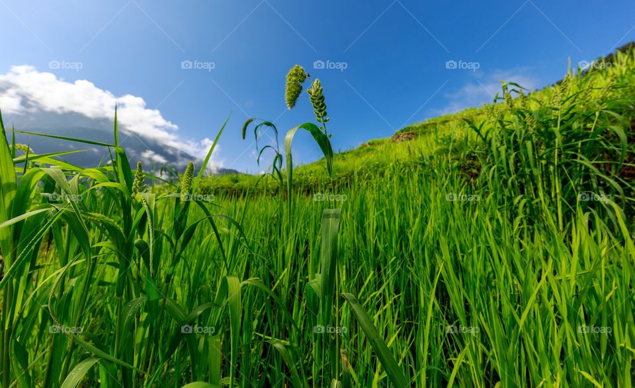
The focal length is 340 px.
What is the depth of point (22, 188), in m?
0.610
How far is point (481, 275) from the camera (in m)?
1.024
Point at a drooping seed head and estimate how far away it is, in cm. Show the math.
Pixel: (294, 84)
Opposite edges: (289, 108), (299, 65)
Size in pixels = √((299 − 289)² + (108 − 65)²) = 44 px
Physical size ≈ 10.1 cm
Depth = focal length × physical size / size in pixels = 340 × 10.1 / 44 = 78.0 cm
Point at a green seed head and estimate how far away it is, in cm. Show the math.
Pixel: (318, 102)
Opposite edges: (314, 81), (323, 123)
Size in pixels = √((323 − 314)² + (123 − 81)²) = 43 px
Physical size ≈ 9.0 cm
Depth = focal length × physical size / size in pixels = 340 × 9.0 / 43 = 71.2 cm
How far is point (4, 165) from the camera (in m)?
0.614
